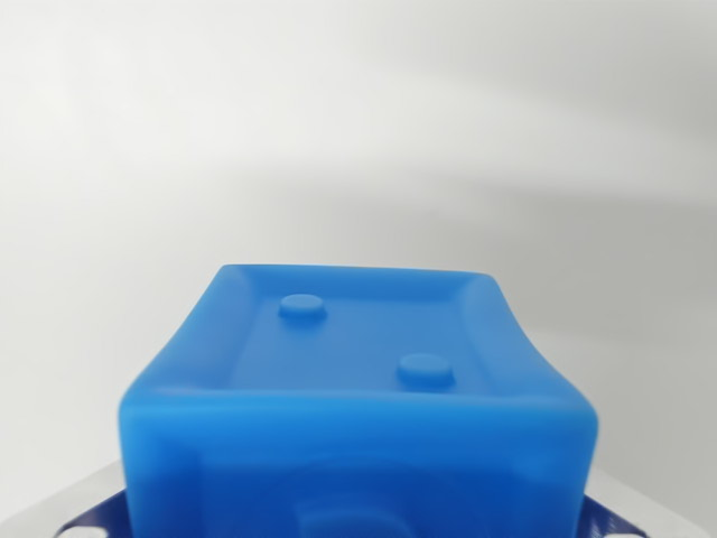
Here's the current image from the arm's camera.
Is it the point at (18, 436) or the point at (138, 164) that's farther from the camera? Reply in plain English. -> That would be the point at (18, 436).
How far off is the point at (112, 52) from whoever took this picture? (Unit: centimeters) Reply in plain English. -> Roughly 21.0 cm.
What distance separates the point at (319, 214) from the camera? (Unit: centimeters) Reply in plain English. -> Its depth is about 22.7 cm.
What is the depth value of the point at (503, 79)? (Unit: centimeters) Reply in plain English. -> I'd say 21.3 cm.
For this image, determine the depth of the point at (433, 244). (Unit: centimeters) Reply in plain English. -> Roughly 23.0 cm from the viewpoint.
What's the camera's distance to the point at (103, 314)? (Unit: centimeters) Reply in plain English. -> It's roughly 23.9 cm from the lens.
